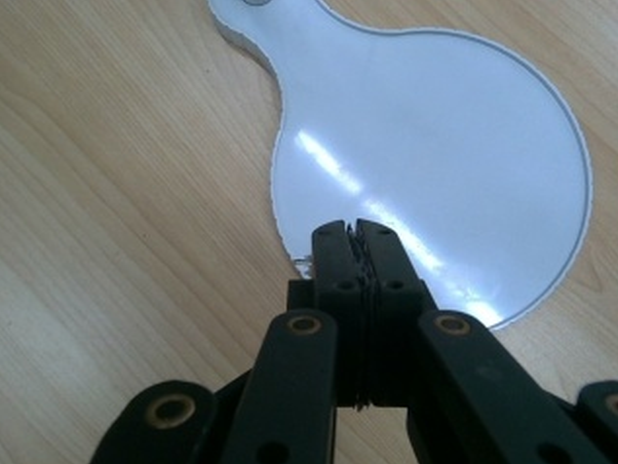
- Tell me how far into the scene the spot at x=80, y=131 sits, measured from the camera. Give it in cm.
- 24.7 centimetres
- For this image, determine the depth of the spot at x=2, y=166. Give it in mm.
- 248 millimetres
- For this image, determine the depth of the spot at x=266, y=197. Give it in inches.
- 9.4 inches
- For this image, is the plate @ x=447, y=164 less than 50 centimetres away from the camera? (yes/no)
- Yes
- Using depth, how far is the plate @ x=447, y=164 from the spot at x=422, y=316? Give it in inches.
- 6.6 inches
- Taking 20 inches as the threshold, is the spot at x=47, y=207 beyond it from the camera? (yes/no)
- No
